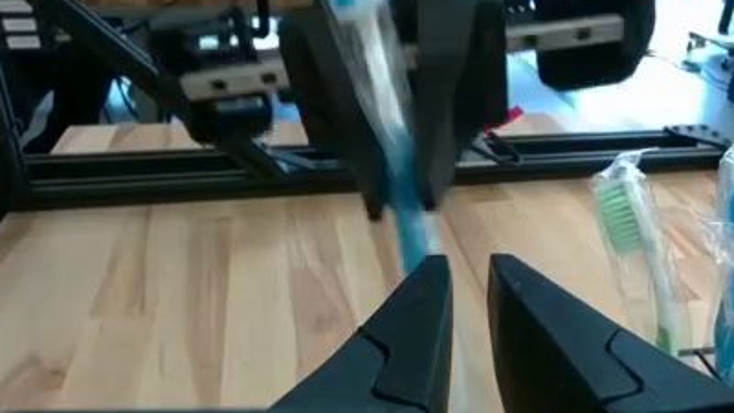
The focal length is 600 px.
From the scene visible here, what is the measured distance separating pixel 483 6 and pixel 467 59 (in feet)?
0.082

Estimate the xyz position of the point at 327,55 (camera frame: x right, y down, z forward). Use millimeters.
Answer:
(-13, -51, 203)

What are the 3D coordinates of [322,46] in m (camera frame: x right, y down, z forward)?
(-0.015, -0.054, 0.204)

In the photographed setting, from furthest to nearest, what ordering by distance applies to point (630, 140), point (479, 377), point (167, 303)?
point (630, 140)
point (167, 303)
point (479, 377)

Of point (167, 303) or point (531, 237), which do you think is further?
point (531, 237)

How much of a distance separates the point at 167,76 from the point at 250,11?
1.256 m

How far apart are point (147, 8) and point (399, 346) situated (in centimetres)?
149.3

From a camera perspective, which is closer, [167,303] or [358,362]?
[358,362]

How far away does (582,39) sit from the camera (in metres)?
0.218

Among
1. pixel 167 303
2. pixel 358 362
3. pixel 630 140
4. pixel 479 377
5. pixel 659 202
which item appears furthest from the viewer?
pixel 630 140

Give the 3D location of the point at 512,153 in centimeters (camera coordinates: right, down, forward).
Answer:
(14.9, -5.4, 59.7)

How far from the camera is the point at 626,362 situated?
6.6cm

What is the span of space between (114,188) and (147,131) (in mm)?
147

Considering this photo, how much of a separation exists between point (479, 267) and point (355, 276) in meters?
0.098

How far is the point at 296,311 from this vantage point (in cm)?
42.3

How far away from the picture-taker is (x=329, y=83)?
203 mm

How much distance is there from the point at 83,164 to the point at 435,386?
1.869ft

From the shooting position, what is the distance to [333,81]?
0.202 metres

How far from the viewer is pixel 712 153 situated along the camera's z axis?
0.620 m

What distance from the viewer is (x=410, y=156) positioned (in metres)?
0.167

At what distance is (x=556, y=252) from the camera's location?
0.486 m

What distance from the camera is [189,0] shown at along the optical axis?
4.559ft

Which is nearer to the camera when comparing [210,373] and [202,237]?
[210,373]
